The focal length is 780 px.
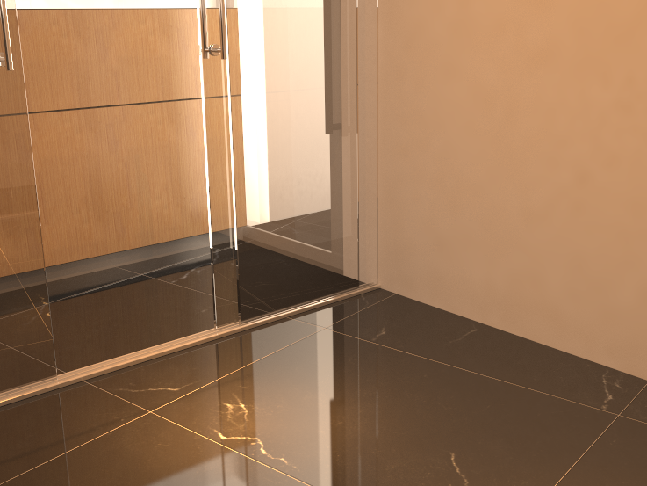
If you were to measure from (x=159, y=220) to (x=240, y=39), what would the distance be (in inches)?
64.6

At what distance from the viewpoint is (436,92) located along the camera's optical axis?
3.55 meters

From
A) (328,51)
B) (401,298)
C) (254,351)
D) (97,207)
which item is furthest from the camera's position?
(97,207)

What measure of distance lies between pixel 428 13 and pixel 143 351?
195 cm

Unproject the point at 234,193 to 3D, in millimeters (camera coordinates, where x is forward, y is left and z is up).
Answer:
(3395, 388, 215)

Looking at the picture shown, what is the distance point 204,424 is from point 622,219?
1.73 meters

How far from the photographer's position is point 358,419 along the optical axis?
2.76 m

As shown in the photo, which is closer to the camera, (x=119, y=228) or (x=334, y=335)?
(x=334, y=335)

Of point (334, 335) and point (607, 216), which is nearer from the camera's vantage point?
point (607, 216)

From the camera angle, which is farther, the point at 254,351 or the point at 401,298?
the point at 401,298

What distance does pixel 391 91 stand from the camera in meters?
3.77

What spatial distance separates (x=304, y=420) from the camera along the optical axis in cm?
276

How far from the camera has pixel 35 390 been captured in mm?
2963

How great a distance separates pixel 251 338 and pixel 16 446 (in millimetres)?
1140

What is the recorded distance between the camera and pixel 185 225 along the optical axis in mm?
4714

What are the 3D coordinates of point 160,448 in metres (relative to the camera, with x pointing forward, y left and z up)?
(2.59, 0.54, -0.68)

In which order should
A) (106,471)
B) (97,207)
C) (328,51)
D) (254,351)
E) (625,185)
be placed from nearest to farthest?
(106,471)
(625,185)
(254,351)
(328,51)
(97,207)

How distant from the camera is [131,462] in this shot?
2.51m

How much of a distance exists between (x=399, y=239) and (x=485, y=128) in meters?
0.79

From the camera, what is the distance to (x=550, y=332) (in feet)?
10.9

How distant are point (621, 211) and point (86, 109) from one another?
276 cm

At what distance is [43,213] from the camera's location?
162 inches

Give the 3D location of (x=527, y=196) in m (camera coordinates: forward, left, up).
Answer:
(3.28, -0.86, 0.20)
